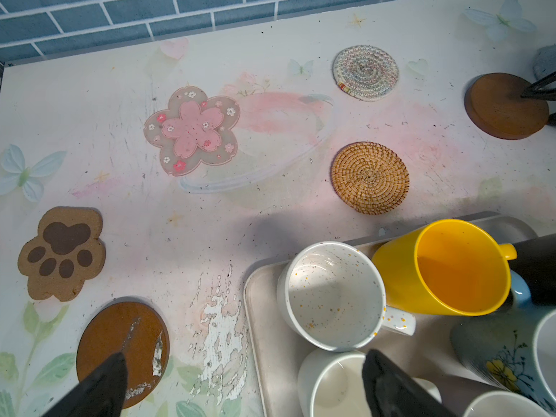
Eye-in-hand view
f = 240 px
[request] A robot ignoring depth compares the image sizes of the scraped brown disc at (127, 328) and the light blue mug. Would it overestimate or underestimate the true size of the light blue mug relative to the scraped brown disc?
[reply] overestimate
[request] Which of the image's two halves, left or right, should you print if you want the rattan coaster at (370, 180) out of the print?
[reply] left
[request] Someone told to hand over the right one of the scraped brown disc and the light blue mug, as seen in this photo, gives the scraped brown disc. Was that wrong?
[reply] yes
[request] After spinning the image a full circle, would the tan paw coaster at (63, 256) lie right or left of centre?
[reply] left
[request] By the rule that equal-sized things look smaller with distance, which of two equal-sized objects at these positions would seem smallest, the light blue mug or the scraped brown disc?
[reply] the scraped brown disc
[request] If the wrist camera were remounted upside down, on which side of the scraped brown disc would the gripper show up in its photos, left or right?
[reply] left
